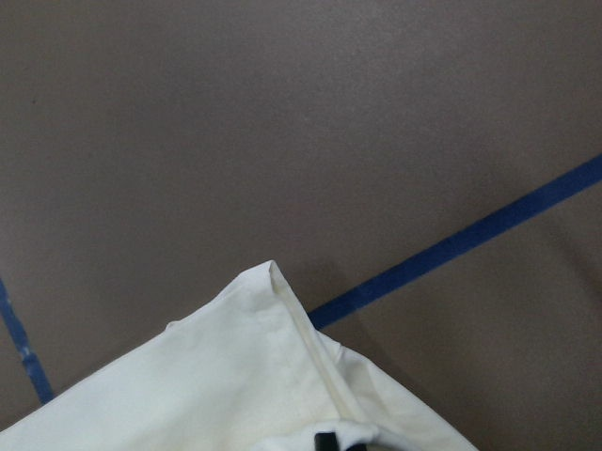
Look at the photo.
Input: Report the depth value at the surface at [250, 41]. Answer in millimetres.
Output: ~223 millimetres.
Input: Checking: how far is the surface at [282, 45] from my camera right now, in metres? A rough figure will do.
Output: ~0.22 metres.
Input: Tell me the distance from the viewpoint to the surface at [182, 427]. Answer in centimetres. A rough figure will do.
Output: ~22 centimetres.
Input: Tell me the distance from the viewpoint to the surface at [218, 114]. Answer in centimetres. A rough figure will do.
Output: ~23 centimetres.
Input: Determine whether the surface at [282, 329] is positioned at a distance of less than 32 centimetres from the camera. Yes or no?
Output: Yes.
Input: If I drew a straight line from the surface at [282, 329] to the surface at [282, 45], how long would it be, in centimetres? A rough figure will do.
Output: ~14 centimetres.
